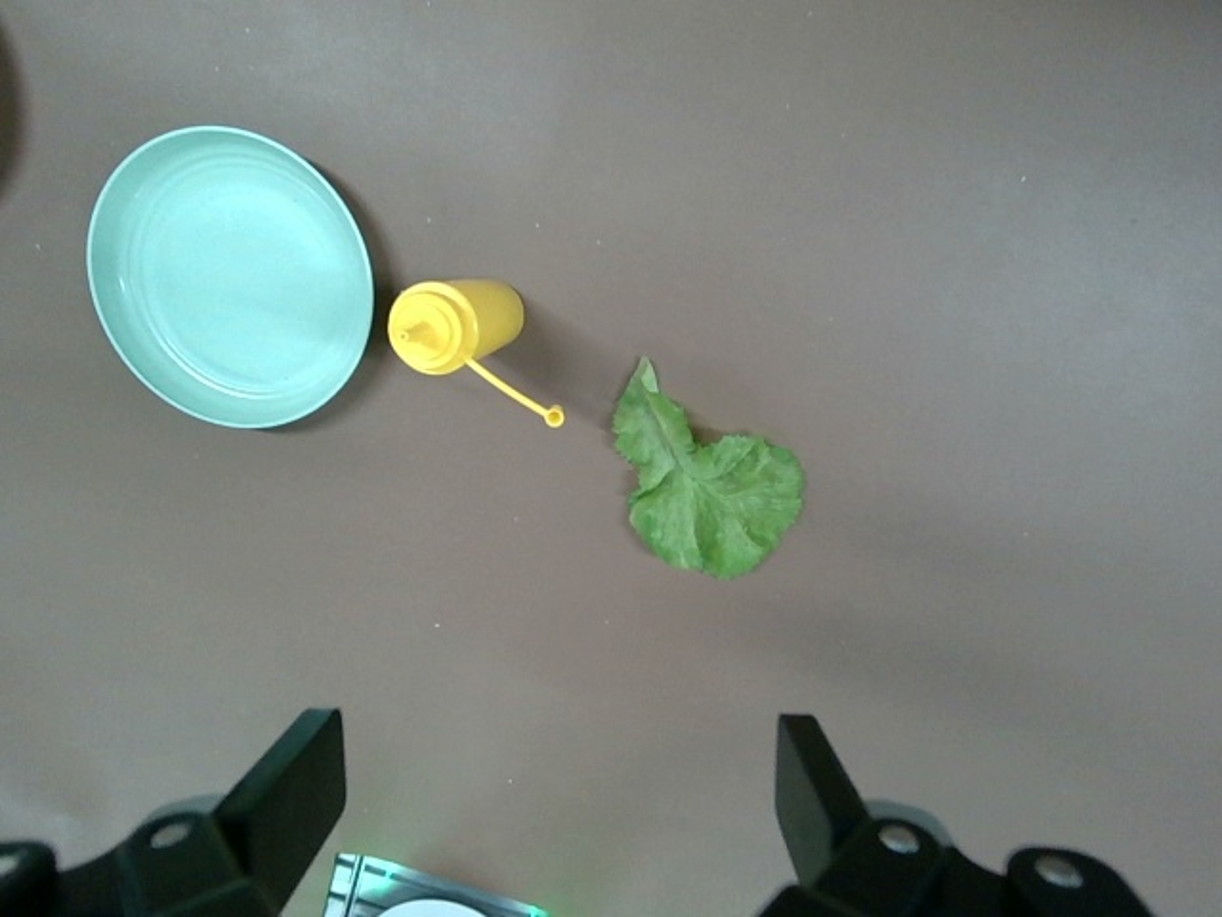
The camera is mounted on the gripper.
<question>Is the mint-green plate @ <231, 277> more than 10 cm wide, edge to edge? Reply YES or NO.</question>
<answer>YES</answer>
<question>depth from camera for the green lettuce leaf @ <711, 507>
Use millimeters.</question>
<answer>Roughly 531 mm.</answer>
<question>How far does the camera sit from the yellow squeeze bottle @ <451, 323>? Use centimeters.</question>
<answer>Somewhere near 37.0 cm.</answer>
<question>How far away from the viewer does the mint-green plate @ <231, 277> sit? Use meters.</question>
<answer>Roughly 0.515 m.</answer>
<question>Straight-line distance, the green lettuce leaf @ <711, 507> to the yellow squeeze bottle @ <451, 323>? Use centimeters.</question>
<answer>About 24.3 cm apart.</answer>
